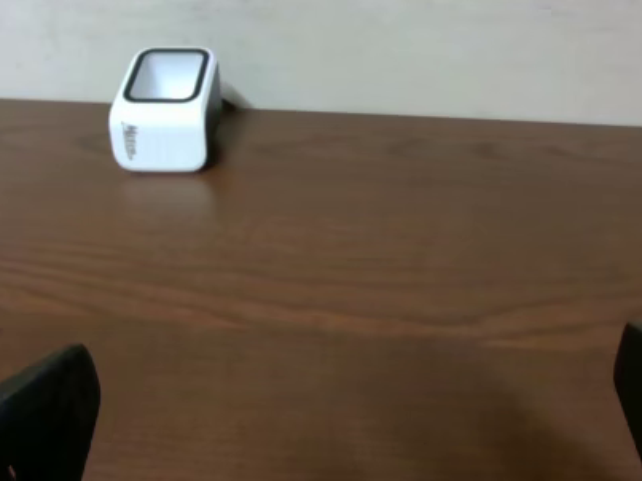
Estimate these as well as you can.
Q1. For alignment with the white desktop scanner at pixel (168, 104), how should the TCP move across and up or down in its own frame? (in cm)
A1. left by 16.1 cm, down by 5.0 cm

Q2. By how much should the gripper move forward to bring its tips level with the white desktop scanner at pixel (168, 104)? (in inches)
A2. 15.2 in

